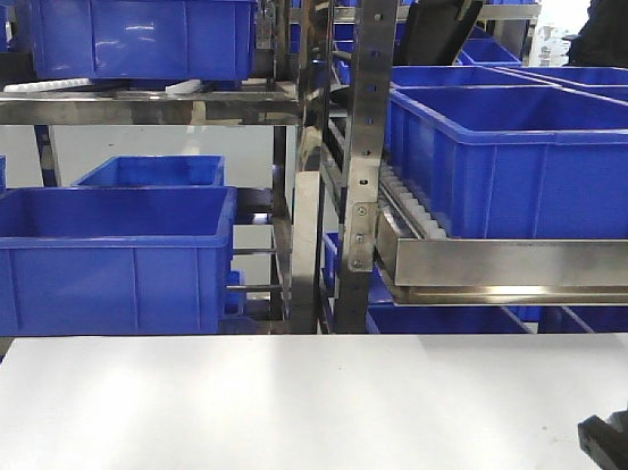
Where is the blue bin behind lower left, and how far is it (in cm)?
(148, 169), 161.5 cm
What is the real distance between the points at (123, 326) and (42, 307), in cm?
13.5
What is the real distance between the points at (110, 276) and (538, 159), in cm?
65.2
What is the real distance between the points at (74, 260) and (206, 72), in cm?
49.6
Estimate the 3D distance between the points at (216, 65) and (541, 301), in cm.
74.8
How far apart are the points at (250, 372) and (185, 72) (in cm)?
65.7
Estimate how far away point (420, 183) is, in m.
0.967
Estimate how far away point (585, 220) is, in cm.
76.7
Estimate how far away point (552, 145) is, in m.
0.727
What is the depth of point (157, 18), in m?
1.139
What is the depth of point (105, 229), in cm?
120.5
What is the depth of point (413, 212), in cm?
95.1
